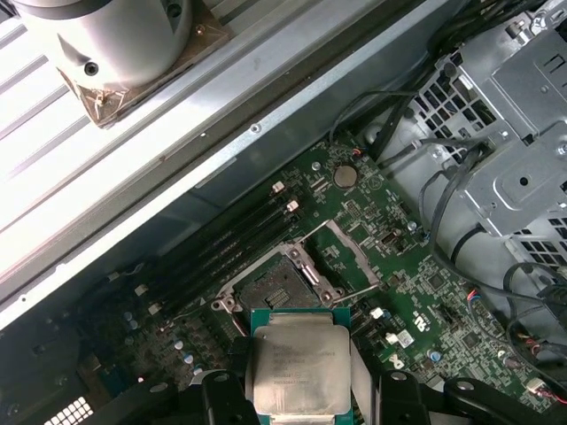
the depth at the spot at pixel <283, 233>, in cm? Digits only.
31.4
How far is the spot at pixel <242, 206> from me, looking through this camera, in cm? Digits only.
31.6
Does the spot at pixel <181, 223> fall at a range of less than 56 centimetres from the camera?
Yes
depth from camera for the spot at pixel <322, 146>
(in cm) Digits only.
32.0
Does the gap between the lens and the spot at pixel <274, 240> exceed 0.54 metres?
No
